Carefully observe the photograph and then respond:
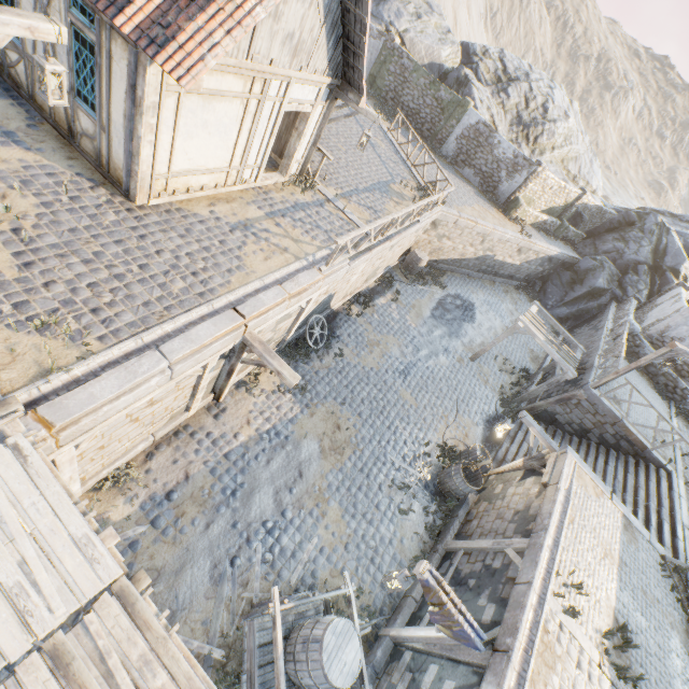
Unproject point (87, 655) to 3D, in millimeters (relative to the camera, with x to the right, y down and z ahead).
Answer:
(-2562, 3099, 3438)

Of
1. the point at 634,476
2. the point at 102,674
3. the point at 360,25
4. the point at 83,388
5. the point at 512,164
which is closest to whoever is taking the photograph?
the point at 102,674

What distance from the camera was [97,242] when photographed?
255 inches

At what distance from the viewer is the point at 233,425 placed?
9141 mm

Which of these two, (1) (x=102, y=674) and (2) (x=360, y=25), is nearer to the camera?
(1) (x=102, y=674)

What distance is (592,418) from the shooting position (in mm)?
13812

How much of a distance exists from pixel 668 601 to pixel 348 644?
8386 millimetres

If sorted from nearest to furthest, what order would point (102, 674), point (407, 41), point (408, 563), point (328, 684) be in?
1. point (102, 674)
2. point (328, 684)
3. point (408, 563)
4. point (407, 41)

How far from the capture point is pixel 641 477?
12.5 m

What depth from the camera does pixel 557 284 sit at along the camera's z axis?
25.1 metres

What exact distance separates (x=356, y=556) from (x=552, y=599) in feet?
14.1

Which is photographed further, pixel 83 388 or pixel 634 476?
pixel 634 476

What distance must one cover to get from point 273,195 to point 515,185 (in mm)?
18267

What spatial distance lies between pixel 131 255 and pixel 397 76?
23537mm

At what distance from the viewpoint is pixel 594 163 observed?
32.1 meters

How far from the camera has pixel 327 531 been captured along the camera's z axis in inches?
345

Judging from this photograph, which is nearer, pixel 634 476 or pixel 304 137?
pixel 304 137

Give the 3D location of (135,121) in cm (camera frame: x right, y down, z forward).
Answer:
(-386, -412, 635)

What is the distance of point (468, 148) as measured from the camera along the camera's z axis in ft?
73.1

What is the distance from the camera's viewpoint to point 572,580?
24.3 ft

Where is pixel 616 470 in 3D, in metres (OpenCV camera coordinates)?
(10.04, 4.67, 12.73)

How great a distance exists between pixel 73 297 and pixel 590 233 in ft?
109

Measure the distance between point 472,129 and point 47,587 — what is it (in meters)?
26.7
